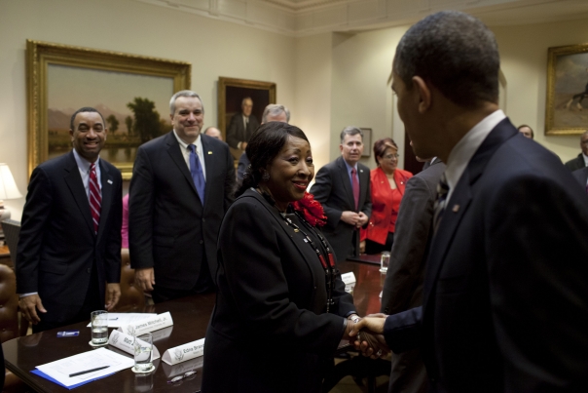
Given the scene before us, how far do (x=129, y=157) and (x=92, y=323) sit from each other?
4.71m

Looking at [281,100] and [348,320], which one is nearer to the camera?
[348,320]

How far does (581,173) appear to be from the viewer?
175 inches

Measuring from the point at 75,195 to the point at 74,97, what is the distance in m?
3.44

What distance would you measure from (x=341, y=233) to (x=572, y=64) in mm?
5488

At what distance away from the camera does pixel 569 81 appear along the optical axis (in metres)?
8.28

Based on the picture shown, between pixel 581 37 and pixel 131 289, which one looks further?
pixel 581 37

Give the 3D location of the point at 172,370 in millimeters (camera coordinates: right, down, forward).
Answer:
(-482, 689, 2113)

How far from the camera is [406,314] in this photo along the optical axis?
181 cm

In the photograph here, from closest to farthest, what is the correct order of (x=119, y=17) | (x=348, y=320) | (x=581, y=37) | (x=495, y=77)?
(x=495, y=77) → (x=348, y=320) → (x=119, y=17) → (x=581, y=37)

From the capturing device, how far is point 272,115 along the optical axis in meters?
4.97

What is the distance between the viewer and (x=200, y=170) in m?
3.62

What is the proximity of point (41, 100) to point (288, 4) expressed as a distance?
4.30 metres

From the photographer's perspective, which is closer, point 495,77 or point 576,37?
point 495,77

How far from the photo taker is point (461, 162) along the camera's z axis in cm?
120

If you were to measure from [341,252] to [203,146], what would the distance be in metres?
1.98

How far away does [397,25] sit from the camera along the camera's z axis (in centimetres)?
805

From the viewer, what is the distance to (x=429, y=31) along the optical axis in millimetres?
1142

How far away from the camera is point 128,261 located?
12.5 ft

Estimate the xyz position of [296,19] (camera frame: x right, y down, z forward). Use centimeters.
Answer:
(4, -295, 884)

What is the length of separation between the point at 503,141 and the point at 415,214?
1.17 meters

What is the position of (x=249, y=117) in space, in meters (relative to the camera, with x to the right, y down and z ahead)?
(-0.68, -1.22, 8.20)

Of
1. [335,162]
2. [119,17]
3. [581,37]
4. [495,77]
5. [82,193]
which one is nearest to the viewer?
[495,77]
